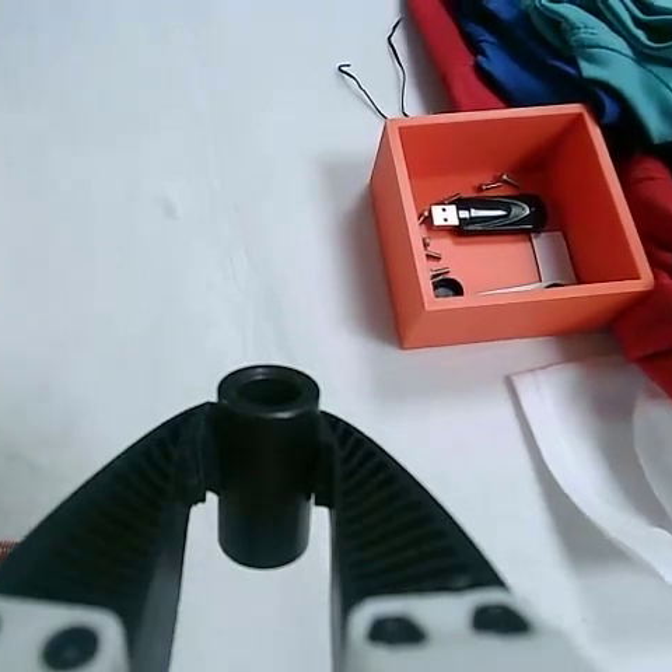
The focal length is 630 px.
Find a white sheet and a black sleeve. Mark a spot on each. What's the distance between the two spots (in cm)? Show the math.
White sheet: pixel (608, 447), depth ≈ 29.2 cm
Black sleeve: pixel (266, 462), depth ≈ 12.1 cm
Gap in the image plane ≈ 15.5 cm
Depth gap = 29.2 - 12.1 = 17.1 cm
Straight-line distance = √(gap in the image plane² + depth gap²) = √(15.5² + 17.1²) = 23.1 cm
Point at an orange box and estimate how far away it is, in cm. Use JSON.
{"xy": [499, 301], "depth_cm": 26.8}
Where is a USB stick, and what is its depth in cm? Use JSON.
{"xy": [489, 214], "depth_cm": 32.5}
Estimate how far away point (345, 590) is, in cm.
8.4
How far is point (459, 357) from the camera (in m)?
0.309
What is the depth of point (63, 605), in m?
0.080
